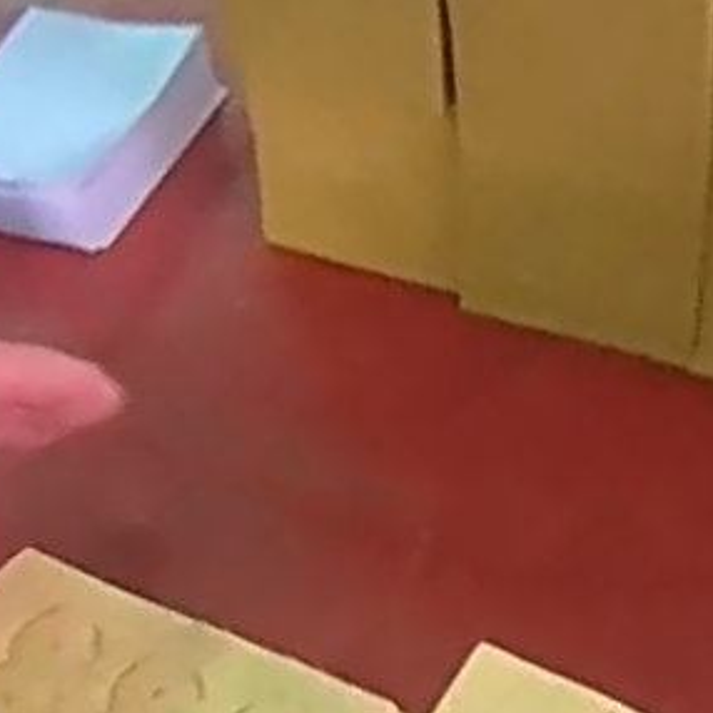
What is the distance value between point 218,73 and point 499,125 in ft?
0.780

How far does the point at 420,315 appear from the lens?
74.7 centimetres

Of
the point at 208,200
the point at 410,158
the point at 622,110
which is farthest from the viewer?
the point at 208,200

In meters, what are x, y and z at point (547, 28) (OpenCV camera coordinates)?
(0.082, -0.141, 0.640)

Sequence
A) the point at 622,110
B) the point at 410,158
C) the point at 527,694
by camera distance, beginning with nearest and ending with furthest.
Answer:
the point at 527,694, the point at 622,110, the point at 410,158

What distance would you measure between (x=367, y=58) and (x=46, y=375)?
1.161 ft

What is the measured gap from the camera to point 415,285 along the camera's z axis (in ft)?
2.460

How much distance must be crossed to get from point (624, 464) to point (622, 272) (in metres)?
0.088

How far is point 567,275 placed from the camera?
2.319 ft

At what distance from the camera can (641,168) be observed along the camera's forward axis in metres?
0.655

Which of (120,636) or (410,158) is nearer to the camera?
(120,636)

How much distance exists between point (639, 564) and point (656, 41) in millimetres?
222

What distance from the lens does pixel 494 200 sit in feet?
2.323

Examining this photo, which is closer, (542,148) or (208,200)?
(542,148)

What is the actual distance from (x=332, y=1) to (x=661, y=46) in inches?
6.08

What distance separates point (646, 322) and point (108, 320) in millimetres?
270

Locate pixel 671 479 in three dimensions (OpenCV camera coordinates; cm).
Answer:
(14.0, 5.5, 66.8)

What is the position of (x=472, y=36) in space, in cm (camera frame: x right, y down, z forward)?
(5.1, -14.2, 66.0)

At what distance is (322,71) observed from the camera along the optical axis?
70.5 centimetres

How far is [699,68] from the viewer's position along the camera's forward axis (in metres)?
0.613

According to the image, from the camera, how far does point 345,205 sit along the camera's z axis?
74.6 centimetres

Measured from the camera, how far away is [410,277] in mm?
751

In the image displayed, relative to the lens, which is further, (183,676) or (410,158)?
(410,158)
